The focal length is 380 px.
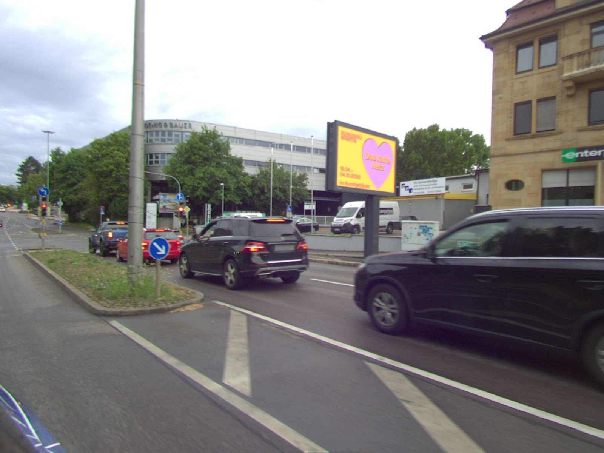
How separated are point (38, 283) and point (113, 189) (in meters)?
50.7

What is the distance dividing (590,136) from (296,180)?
156 ft

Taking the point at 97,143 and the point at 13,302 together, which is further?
the point at 97,143

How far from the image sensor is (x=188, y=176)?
54.9m

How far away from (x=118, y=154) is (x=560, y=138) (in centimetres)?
5685

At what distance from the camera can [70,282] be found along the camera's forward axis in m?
9.55

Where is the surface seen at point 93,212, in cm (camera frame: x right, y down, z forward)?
(-3508, -227, 6535)

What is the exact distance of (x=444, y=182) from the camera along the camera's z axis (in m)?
35.7

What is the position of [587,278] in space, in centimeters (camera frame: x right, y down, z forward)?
(251, 44, 319)

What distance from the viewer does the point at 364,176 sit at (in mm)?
17262

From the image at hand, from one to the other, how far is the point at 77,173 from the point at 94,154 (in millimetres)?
20241

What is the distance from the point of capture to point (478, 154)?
6598 cm

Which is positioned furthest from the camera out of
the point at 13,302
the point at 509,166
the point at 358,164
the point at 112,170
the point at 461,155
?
the point at 461,155

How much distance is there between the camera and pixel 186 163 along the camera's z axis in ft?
190

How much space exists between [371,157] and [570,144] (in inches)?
393

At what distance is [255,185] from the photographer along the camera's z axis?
6235 cm

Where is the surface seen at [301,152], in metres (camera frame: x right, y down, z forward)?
(0.05, -13.47, 70.95)

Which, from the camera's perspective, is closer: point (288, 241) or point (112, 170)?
point (288, 241)

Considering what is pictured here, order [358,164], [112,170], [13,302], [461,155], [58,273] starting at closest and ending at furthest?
[13,302] → [58,273] → [358,164] → [112,170] → [461,155]

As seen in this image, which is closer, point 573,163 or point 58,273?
point 58,273

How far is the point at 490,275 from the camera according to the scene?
3.94 meters

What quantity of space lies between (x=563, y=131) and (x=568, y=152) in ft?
5.04

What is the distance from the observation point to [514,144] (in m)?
19.8
